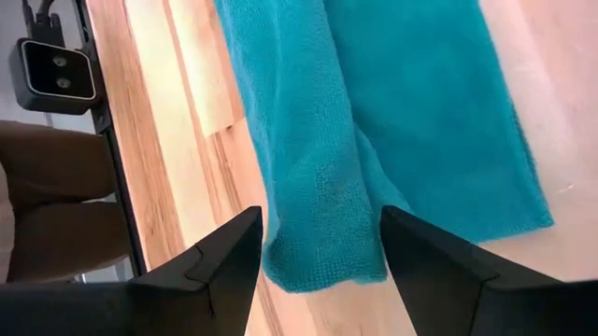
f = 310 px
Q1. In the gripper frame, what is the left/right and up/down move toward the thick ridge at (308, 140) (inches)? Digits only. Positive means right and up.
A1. -0.3, +1.0

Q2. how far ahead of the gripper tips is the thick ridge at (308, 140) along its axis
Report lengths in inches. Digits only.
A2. 0.6

